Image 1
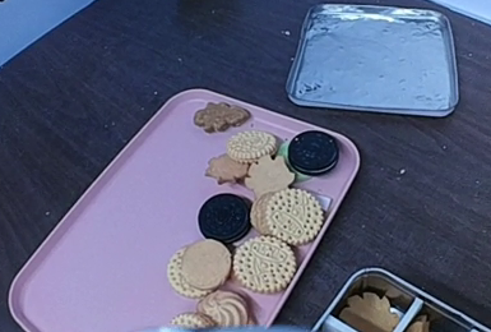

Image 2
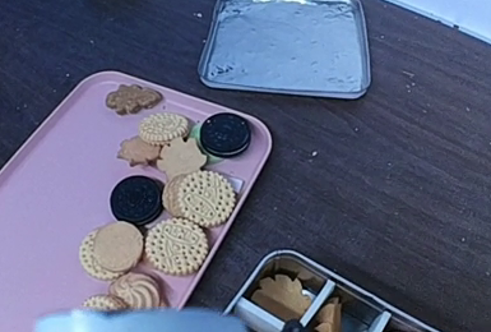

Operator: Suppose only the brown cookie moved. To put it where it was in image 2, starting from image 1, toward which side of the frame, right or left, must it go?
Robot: left
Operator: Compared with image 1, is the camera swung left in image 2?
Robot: no
